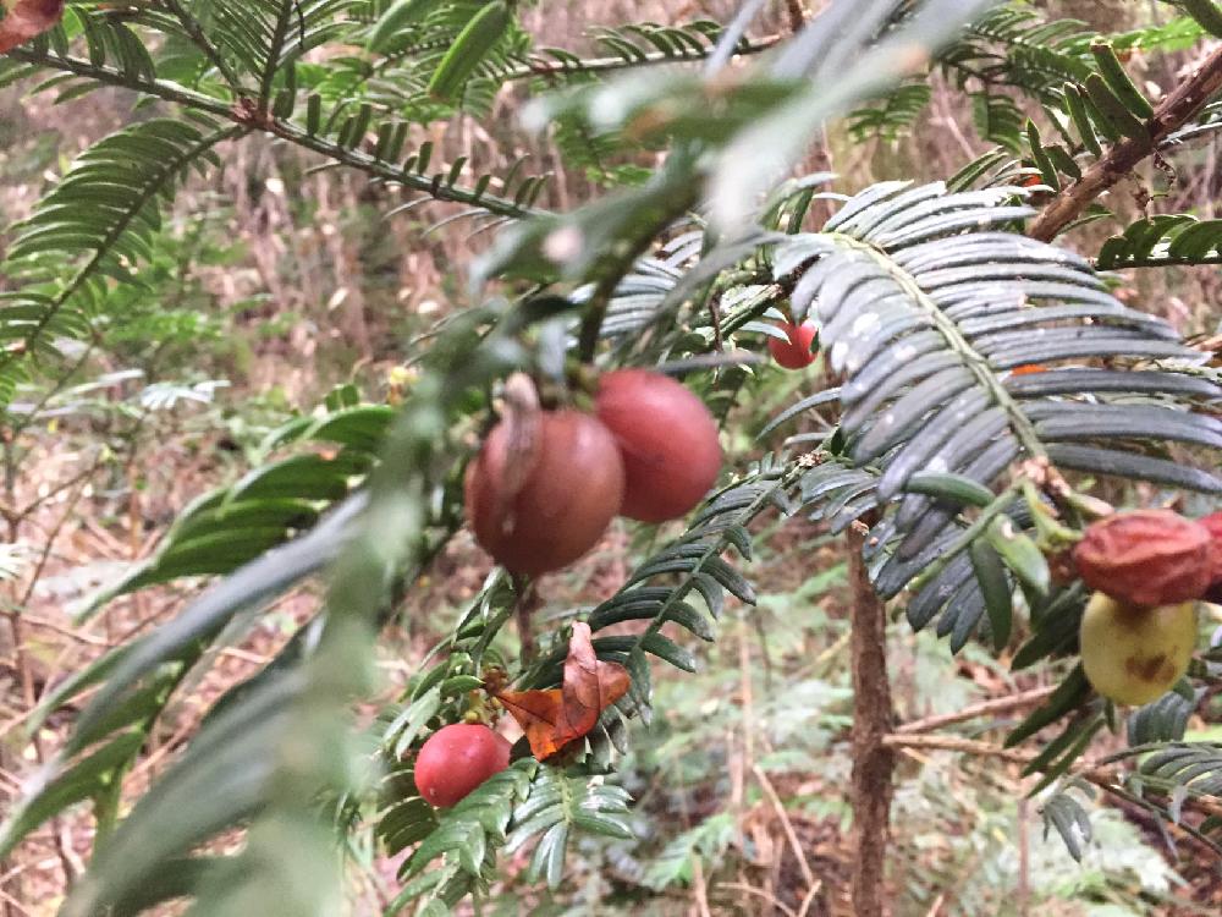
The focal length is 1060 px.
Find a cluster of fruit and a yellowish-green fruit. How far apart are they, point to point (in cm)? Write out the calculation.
Cluster of fruit: at (590, 470), depth: about 13.7 cm
Yellowish-green fruit: at (1135, 647), depth: about 14.6 cm
Gap in the image plane: about 7.9 cm
Depth gap = 14.6 - 13.7 = 0.9 cm
Straight-line distance = sqrt(gap in the image plane^2 + depth gap^2) = sqrt(7.9^2 + 0.9^2) = 8.0 cm
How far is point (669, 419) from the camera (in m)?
0.148
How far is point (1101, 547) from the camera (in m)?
0.143
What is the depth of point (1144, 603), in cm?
14.2
